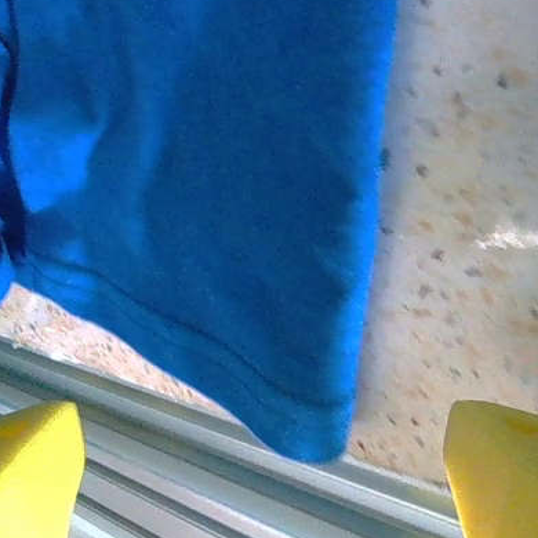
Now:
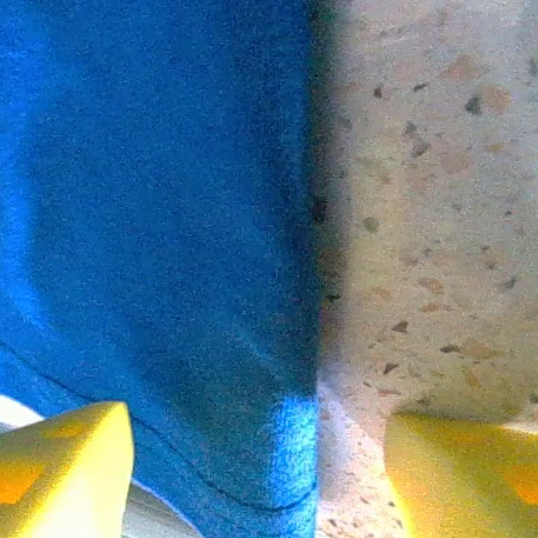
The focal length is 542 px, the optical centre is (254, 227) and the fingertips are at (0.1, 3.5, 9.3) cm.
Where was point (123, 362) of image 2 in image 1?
[209, 284]
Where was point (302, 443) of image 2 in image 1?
[352, 348]
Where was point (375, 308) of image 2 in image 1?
[419, 239]
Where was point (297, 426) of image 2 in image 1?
[349, 336]
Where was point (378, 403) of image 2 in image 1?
[414, 326]
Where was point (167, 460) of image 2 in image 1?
[233, 372]
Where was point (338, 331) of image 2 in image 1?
[389, 261]
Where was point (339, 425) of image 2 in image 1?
[379, 347]
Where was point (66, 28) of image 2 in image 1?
[216, 15]
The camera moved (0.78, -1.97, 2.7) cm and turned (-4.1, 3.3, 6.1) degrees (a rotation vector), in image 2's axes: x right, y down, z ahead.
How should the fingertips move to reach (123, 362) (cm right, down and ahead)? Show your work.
Match in image 1: (209, 284)
Lens distortion: small
With the camera's turn undone = (209, 284) rotated by (4.1, -3.3, -6.1) degrees = (182, 251)
Parallax in y = 251 - 362 = -111 px
Pixels from centre = 251 - 227 = 24 px
Depth = (focal length × move down - pixels from centre × move ahead) / parallax = (542 × (-1.97) - 24 × 2.7) / (-111) = (-1067.74 - 64.8) / (-111) = -1132.54 / (-111) = 10.2 cm
Right of the camera = (x - centre x) × depth / focal length = (123 - 254) × 10.2 / 542 = -2.5 cm
Down from the camera = (y - centre y) × depth / focal length = (362 - 227) × 10.2 / 542 = 2.5 cm
Offset = (right, down, depth) - fingertips = (-2.5, 2.5, 10.2) - (0.1, 3.5, 9.3) = (-2.6, -1.0, 0.9) cm
Between the fingers? maybe
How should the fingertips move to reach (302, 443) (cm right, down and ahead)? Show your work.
Match in image 1: (352, 348)
Lens distortion: small
With the camera's turn undone = (352, 348) rotated by (4.1, -3.3, -6.1) degrees = (329, 298)
Parallax in y = 298 - 443 = -145 px
Pixels from centre = 298 - 227 = 71 px
Depth = (focal length × move down - pixels from centre × move ahead) / parallax = (542 × (-1.97) - 71 × 2.7) / (-145) = (-1067.74 - 191.7) / (-145) = -1259.44 / (-145) = 8.7 cm
Right of the camera = (x - centre x) × depth / focal length = (302 - 254) × 8.7 / 542 = 0.8 cm
Down from the camera = (y - centre y) × depth / focal length = (443 - 227) × 8.7 / 542 = 3.5 cm
Offset = (right, down, depth) - fingertips = (0.8, 3.5, 8.7) - (0.1, 3.5, 9.3) = (0.7, 0.0, -0.6) cm
Between the fingers? yes
